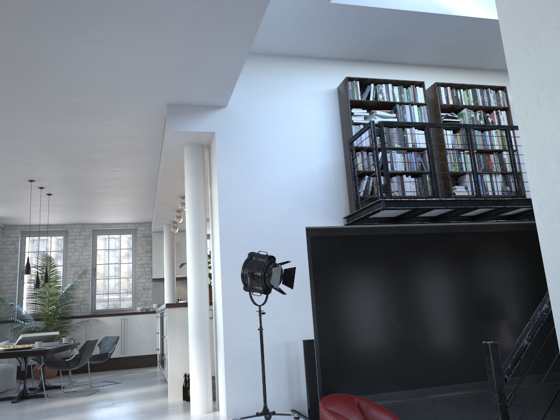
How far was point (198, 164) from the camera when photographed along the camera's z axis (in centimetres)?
601

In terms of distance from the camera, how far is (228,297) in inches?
212

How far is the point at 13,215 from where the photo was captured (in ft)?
34.9

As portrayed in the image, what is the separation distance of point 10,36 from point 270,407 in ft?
13.7

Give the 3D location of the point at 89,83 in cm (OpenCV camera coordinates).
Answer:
(-188, -125, 501)

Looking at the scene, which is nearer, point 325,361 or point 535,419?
point 325,361

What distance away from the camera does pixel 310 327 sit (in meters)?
5.53

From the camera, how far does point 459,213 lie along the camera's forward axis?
5.66 m

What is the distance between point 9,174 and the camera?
7805mm

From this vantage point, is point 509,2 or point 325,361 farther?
point 325,361

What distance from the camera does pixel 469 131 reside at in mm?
5469

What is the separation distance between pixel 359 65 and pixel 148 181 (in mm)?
4230

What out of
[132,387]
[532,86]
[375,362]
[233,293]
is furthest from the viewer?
[132,387]

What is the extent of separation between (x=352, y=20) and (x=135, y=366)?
892 centimetres

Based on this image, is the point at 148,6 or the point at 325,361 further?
the point at 325,361

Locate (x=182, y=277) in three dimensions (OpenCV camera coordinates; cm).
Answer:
(-227, 156, 1198)

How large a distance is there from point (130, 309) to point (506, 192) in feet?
29.3

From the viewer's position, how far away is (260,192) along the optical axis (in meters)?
5.70

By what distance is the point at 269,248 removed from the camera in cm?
559

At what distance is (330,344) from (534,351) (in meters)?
2.64

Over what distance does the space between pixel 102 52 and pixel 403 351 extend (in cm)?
445

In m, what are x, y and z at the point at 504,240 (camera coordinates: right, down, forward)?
(2.86, 0.38, 6.54)

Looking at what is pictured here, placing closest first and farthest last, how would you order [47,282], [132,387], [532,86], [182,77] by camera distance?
[532,86] < [182,77] < [132,387] < [47,282]
